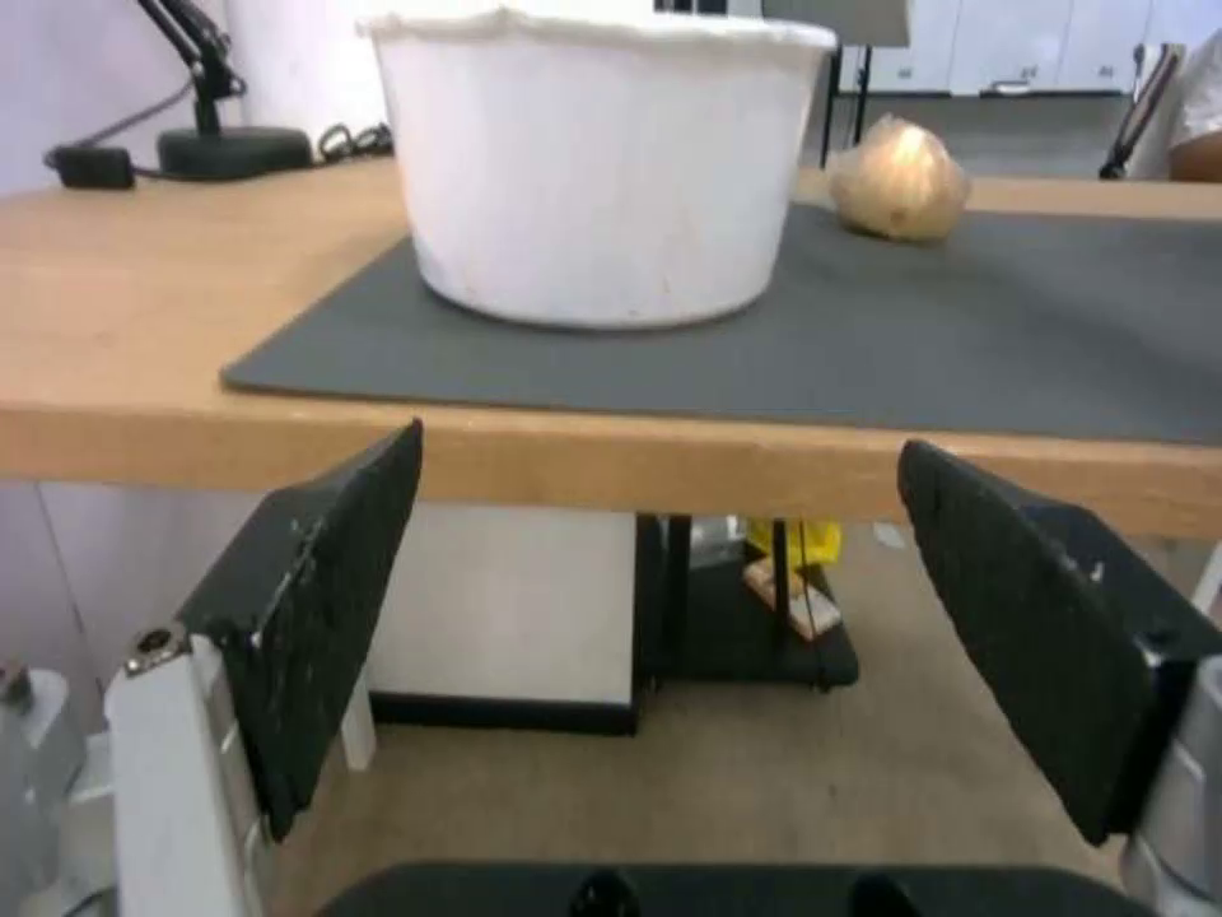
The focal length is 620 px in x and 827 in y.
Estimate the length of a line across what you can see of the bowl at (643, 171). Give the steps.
Real span ≈ 19.1 cm
Edge pixels: (399, 165), (797, 175)
Span in the image = sqrt((797 - 399)^2 + (175 - 165)^2) = 398 px
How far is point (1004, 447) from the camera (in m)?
0.23
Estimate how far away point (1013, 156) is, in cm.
290.6
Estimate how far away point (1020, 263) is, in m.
0.43
